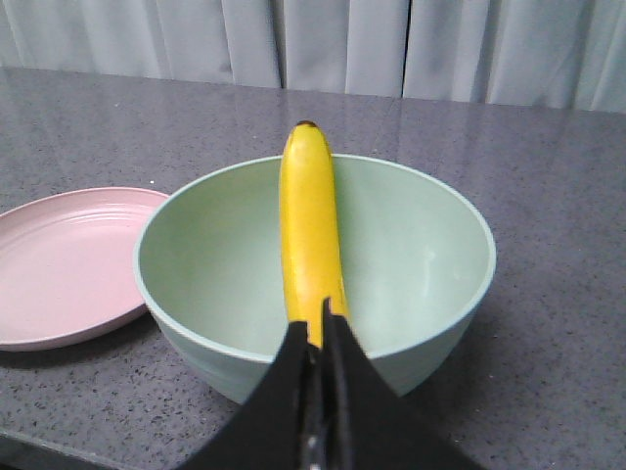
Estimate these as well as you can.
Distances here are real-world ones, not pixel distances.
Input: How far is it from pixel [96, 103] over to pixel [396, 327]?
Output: About 25.5 inches.
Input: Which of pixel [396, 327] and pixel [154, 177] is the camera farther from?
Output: I'd go with pixel [154, 177].
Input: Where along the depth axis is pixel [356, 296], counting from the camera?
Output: Pixel [356, 296] sits about 14.0 inches away.
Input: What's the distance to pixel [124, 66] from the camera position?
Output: About 34.4 inches from the camera.
